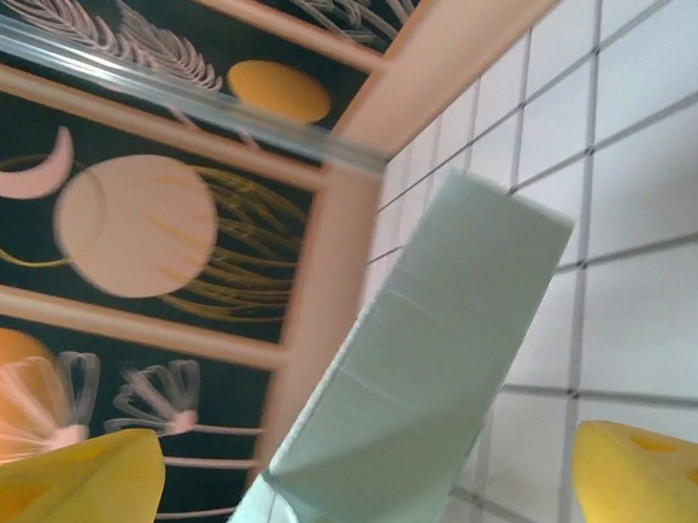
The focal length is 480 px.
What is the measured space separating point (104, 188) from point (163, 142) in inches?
5.12

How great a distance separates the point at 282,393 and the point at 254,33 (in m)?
0.583

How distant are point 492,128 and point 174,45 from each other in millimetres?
523

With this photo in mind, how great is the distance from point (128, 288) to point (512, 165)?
63.5cm

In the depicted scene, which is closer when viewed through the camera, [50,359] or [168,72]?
[50,359]

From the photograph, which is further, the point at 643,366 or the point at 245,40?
the point at 245,40

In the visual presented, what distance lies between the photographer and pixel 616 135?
1.223 ft

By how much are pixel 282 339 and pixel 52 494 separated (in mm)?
802

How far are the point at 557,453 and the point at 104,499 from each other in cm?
34.7

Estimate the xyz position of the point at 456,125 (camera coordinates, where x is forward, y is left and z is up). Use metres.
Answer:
(0.663, -0.149, 0.188)

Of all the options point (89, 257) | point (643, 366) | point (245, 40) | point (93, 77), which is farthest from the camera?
point (93, 77)

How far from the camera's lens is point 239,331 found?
0.839m

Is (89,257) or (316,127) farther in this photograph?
(316,127)

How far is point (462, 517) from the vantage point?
16.72 inches

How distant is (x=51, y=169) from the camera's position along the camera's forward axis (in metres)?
0.795

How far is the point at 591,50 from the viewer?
429mm

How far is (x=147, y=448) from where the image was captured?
88 millimetres

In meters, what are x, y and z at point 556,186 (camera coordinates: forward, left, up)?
(0.428, -0.187, 0.068)

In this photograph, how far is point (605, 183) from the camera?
37.0cm

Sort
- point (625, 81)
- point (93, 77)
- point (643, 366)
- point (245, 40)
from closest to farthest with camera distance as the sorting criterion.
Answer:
1. point (643, 366)
2. point (625, 81)
3. point (245, 40)
4. point (93, 77)

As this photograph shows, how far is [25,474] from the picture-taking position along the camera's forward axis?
0.072m

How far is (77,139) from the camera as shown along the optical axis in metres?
0.815

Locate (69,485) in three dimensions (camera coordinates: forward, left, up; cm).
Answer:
(6.8, 4.1, -3.3)
